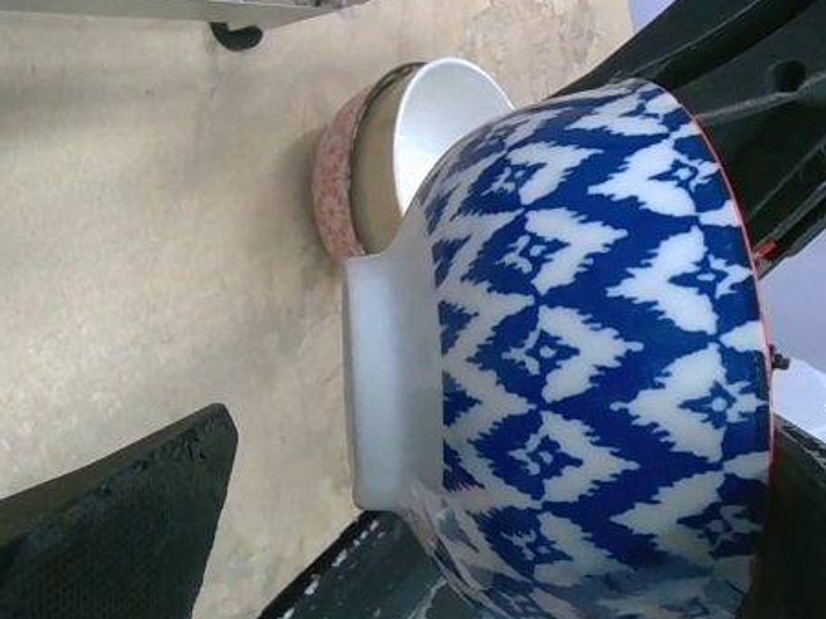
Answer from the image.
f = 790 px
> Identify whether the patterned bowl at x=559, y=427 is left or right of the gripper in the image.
Right for the patterned bowl at x=559, y=427.
